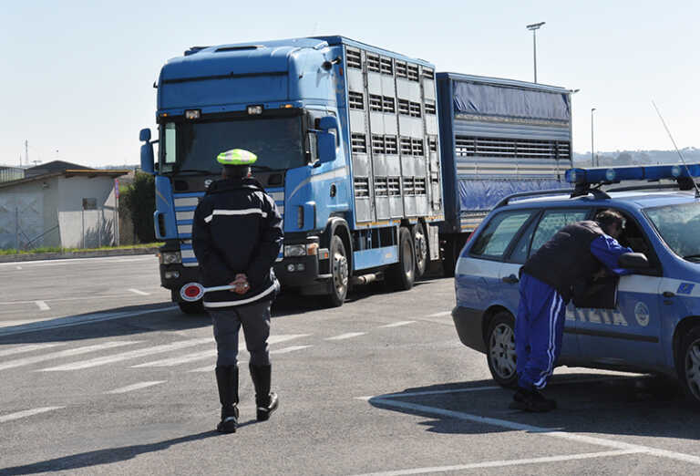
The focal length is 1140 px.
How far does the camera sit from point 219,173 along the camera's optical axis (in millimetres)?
16453

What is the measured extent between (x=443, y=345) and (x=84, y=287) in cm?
1401

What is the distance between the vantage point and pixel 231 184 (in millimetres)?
7898

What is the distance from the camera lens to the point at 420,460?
6.63 m

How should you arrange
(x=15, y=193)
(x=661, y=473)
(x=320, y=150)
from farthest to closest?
(x=15, y=193)
(x=320, y=150)
(x=661, y=473)

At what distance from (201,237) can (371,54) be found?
12.4 m

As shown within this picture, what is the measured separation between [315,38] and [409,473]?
1304 cm

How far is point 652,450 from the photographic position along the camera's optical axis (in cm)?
668

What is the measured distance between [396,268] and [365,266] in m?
2.02

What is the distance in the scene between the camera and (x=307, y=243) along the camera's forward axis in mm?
16656

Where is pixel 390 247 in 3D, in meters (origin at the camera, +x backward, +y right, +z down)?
(-20.31, 0.72, 0.17)

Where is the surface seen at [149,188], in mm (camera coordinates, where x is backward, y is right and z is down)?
(-50594, -8851, -2198)

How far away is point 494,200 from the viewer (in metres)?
25.1

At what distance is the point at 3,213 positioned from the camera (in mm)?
47781

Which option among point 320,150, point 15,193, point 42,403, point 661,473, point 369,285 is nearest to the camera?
point 661,473

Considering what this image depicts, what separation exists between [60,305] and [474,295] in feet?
40.1

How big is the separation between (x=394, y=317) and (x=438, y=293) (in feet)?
14.1

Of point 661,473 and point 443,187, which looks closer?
point 661,473

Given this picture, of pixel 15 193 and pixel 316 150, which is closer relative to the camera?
pixel 316 150

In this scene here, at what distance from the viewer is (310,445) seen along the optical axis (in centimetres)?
717

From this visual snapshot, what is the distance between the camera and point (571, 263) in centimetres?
809

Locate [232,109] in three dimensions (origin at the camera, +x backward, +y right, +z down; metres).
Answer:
(-16.62, -1.70, -1.86)

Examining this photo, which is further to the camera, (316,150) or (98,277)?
(98,277)
